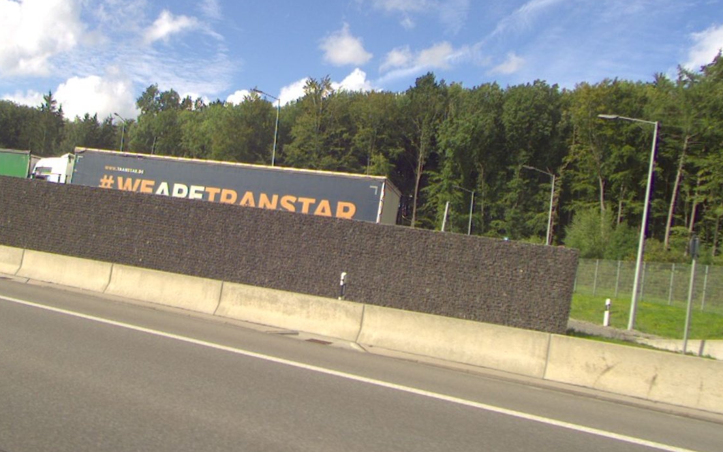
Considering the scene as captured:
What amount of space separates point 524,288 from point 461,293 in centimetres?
170

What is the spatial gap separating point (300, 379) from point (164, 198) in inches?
585

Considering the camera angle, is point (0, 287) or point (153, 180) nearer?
point (0, 287)

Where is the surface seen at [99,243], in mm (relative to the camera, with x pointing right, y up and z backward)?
(-9403, -596, -22076)

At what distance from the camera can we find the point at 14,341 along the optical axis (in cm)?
784

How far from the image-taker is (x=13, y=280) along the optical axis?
16.3 metres

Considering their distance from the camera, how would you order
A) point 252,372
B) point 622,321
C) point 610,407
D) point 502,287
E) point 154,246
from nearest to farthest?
point 252,372 < point 610,407 < point 502,287 < point 154,246 < point 622,321

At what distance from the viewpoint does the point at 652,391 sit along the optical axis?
436 inches

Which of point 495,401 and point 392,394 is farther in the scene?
point 495,401

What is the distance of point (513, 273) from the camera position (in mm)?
18892

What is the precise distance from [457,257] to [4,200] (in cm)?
1716

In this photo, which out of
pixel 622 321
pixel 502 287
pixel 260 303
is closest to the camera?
pixel 260 303

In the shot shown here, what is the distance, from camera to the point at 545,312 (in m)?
18.6

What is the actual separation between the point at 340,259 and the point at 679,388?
35.7 feet

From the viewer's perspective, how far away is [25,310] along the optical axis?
35.7 feet

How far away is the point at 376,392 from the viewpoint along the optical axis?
829 centimetres

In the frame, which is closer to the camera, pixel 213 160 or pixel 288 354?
pixel 288 354

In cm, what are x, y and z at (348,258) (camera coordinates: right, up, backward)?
(-45, -99, -2018)

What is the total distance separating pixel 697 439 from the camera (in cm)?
858

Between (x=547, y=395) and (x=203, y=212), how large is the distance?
45.8 feet

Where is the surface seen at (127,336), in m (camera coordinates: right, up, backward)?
(-3.72, -1.68, -9.78)

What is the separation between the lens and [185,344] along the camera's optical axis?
9924mm

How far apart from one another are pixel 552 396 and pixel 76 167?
2235 centimetres
